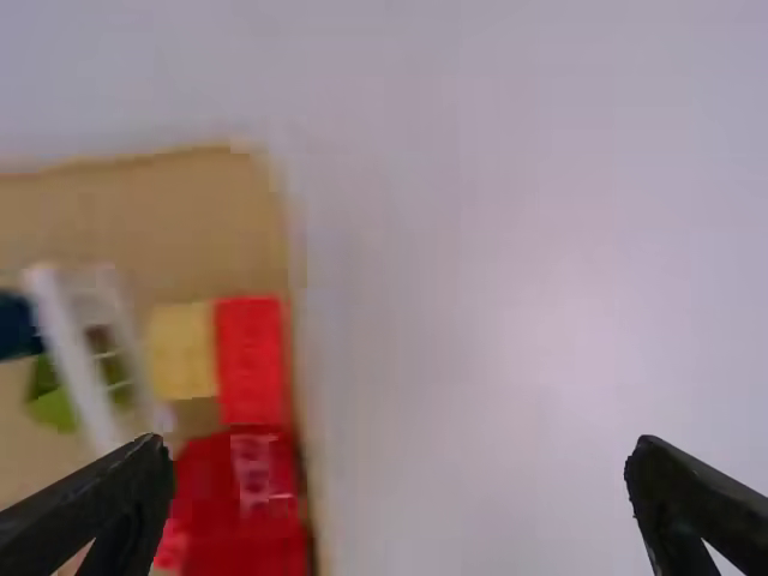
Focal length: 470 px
Operator: Next: overall length of the yellow block at (183,351). Answer in inches. A rough figure will do. Answer in JSON.
Robot: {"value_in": 2}
Operator: If I'm looking through this camera, how far away is the red block at (251,360)? Answer in inches. A rough figure will do. Answer in JSON.
Robot: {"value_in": 9}
Operator: Let me know whether the yellow block at (183,351) exceeds 0.6 in in width. Answer in JSON.
Robot: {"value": true}
